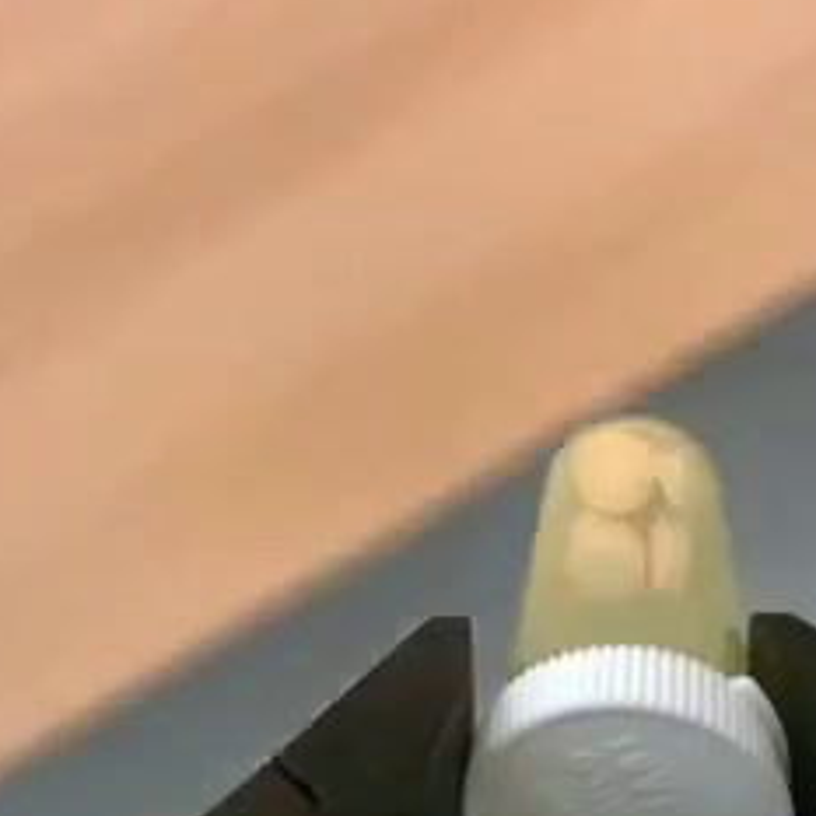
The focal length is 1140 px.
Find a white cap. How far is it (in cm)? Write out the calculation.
Position in the image: (625, 775)
Opposite edges: (467, 800), (789, 800)
Size in the image = 789 − 467 = 322 px
Physical size ≈ 2.3 cm
Distance from the camera = focal length × physical size ÷ size in the image = 1140 × 2.3 ÷ 322 = 8.1 cm
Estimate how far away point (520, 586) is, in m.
0.224
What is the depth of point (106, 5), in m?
0.163
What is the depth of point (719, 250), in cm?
17.0
